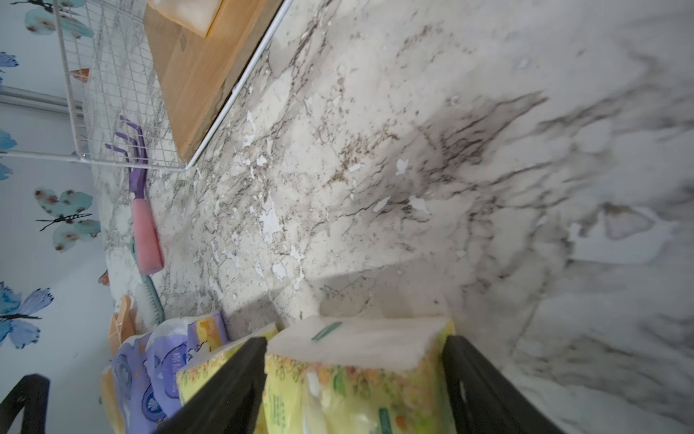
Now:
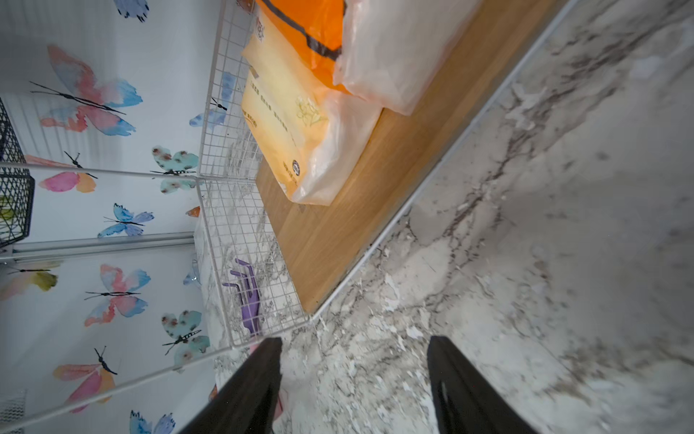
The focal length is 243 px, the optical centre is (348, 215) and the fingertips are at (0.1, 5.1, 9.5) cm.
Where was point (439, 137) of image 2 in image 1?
out of view
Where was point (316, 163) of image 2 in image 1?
out of view
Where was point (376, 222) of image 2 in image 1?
[238, 50]
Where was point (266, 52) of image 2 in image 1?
out of view
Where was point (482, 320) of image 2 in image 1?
[303, 137]
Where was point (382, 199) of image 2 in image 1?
[244, 23]
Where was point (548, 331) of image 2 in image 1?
[336, 135]
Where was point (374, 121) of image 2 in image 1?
out of view
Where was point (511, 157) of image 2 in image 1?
out of view
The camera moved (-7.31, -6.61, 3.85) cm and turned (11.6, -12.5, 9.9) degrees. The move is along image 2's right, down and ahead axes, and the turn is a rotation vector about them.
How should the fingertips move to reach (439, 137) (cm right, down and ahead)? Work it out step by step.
Match in image 1: out of view, so can't triangulate
Depth by eye ≈ 13.7 cm
Right of the camera ≈ 5.1 cm
Down from the camera ≈ -4.1 cm
From the fingertips = (right, down, depth) - fingertips = (5.1, -4.1, 13.7) - (0.1, 5.1, 9.5) = (5.0, -9.2, 4.2) cm
Between the fingers? no
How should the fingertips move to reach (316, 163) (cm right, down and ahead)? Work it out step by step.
Match in image 1: out of view, so can't triangulate
Depth by eye ≈ 15.6 cm
Right of the camera ≈ -2.0 cm
Down from the camera ≈ -3.1 cm
From the fingertips = (right, down, depth) - fingertips = (-2.0, -3.1, 15.6) - (0.1, 5.1, 9.5) = (-2.1, -8.2, 6.1) cm
Between the fingers? no
